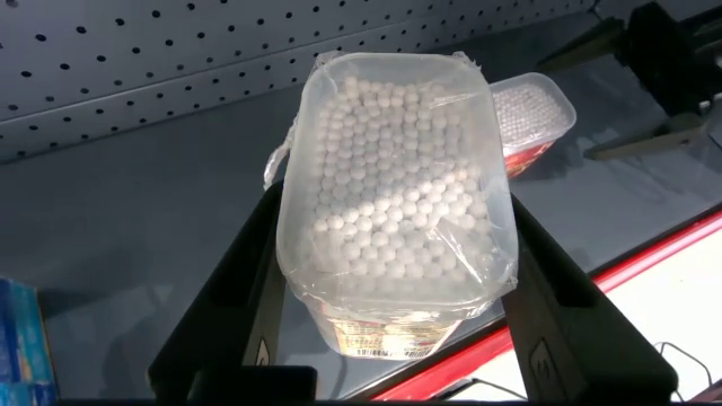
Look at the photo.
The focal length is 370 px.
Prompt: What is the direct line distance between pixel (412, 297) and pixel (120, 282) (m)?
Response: approximately 0.285 metres

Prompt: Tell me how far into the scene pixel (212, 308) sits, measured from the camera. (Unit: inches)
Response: approximately 3.3 inches

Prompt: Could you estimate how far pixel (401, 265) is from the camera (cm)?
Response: approximately 9.8 centimetres

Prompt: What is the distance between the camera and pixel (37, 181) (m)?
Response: approximately 0.315 metres

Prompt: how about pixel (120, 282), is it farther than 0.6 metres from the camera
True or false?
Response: false

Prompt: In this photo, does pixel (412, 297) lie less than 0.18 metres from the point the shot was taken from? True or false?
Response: true

